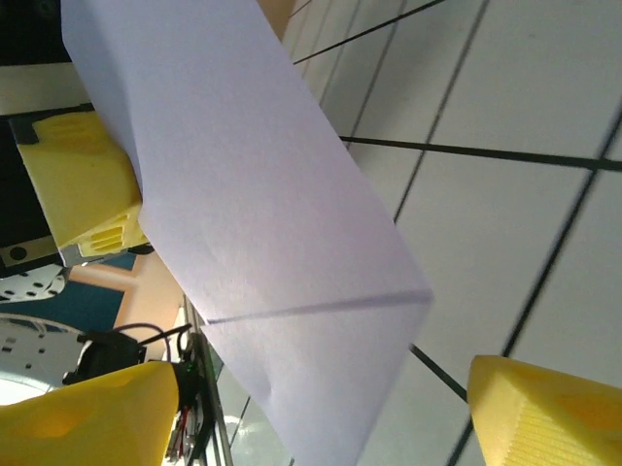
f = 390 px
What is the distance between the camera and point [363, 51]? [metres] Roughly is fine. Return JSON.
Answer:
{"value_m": 0.34}
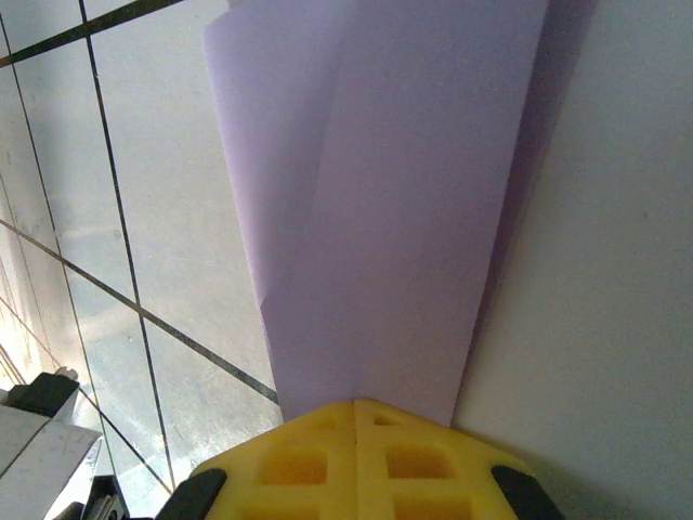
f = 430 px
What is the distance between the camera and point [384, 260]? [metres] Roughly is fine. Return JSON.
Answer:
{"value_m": 0.08}
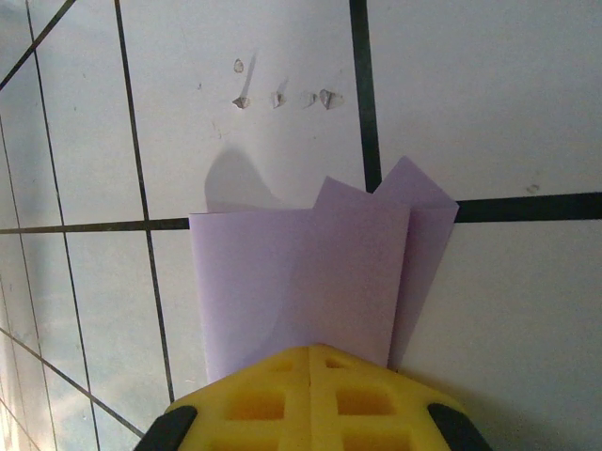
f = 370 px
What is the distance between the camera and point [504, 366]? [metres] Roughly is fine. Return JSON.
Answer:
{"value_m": 0.07}
